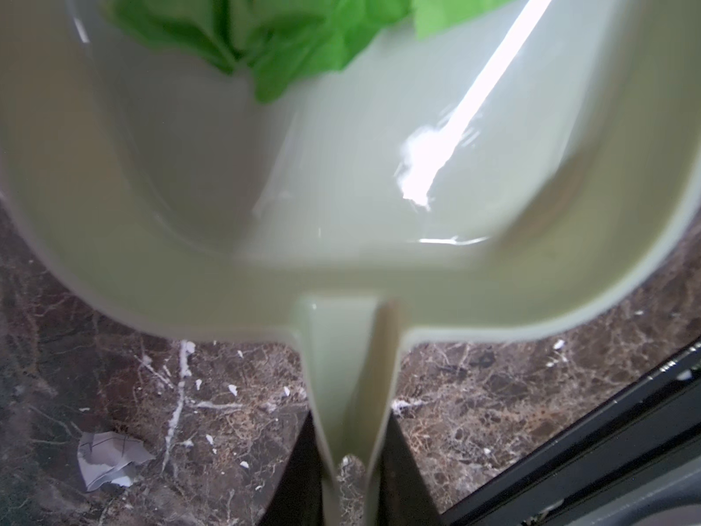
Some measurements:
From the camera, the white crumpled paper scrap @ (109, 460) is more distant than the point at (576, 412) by 0.04 m.
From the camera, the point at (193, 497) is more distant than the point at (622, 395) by 0.10 m.
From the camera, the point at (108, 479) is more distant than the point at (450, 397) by 0.04 m.
